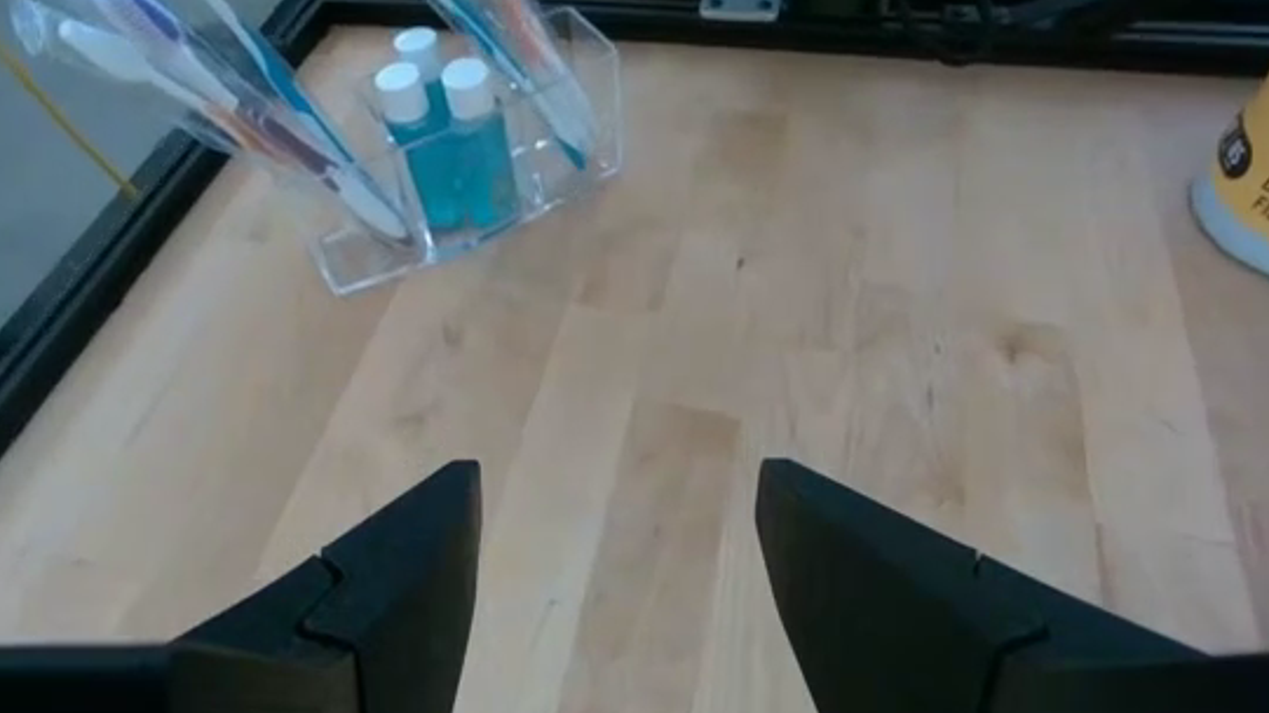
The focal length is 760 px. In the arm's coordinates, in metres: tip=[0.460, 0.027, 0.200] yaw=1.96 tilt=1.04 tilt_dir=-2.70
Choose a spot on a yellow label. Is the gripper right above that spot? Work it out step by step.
Yellow label: at (1251, 172)
Where the gripper would land: below the picture
Offset right in the picture ≈ 0.296 m
Offset up in the picture ≈ 0.224 m
Picture right, in the arm's axes = (cos(yaw), sin(yaw)) = (cos(1.96), sin(1.96)) = (-0.379, 0.925)
Picture up, in the arm's axes = (-sin(yaw), cos(yaw)) = (-0.925, -0.379)
Move = offset right × picture right + offset up × picture up = 0.296 × (-0.379, 0.925) + 0.224 × (-0.925, -0.379) = (-0.319, 0.189) m
New position = tip + move = (0.460, 0.027) + (-0.319, 0.189) = (0.141, 0.216) m
Length of the move = √((-0.319)² + 0.189²) = 0.371 m
Lined up (within 0.02 m)? 0.371 ≥ 0.02, so no
